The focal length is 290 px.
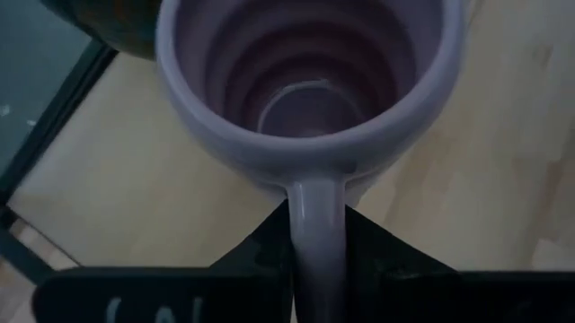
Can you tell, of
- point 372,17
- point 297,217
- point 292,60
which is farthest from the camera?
point 292,60

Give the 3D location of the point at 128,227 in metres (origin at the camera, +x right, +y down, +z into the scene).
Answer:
(-0.091, 0.036, 0.164)

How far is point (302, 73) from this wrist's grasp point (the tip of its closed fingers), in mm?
74

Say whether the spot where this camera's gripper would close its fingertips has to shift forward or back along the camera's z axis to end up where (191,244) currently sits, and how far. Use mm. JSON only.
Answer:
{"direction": "forward", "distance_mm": 49}

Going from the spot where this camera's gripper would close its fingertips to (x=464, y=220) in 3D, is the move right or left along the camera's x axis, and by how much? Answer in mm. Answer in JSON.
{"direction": "right", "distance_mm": 163}

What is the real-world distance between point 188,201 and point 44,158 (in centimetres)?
9.9

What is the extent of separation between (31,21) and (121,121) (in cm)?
36.1

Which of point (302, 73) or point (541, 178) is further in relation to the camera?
point (541, 178)

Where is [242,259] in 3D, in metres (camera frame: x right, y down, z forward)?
(-0.010, 0.021, 0.063)

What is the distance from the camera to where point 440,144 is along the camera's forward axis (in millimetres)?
306

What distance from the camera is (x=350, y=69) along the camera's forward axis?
138mm

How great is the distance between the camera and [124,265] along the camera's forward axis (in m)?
0.159

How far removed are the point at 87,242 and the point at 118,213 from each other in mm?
23

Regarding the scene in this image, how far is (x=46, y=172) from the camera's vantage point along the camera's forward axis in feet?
0.579

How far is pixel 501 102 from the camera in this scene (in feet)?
1.020

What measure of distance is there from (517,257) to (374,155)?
0.947 ft

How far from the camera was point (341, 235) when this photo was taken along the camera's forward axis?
0.077 metres

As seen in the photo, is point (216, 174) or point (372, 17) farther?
point (216, 174)

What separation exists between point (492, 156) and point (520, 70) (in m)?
0.107

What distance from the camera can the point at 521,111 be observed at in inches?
12.06

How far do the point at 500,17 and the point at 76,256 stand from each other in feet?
1.513

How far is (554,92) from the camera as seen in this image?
30.8cm

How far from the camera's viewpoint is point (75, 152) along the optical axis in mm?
178

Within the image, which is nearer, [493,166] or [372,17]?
[372,17]

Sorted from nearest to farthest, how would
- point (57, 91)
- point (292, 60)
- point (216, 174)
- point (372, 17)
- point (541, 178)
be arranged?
point (372, 17) < point (292, 60) < point (216, 174) < point (541, 178) < point (57, 91)

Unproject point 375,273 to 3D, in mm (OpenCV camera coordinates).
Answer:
(18, 23, 61)

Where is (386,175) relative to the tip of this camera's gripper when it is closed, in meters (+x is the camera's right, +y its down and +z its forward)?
(0.092, -0.007, 0.195)
